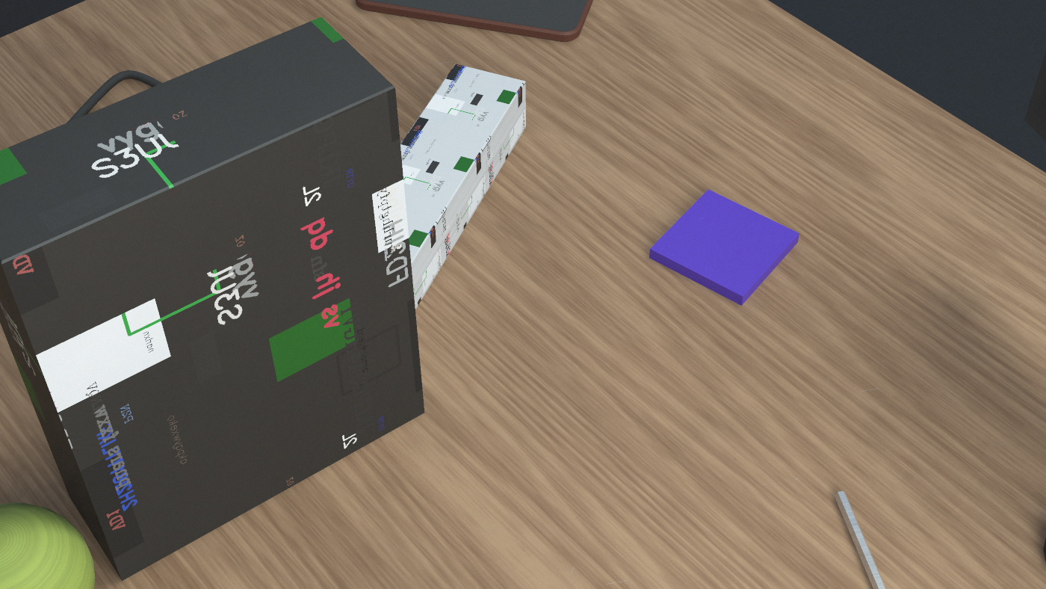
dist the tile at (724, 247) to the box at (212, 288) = 324 millimetres
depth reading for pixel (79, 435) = 615 millimetres
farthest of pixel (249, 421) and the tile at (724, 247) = The tile at (724, 247)
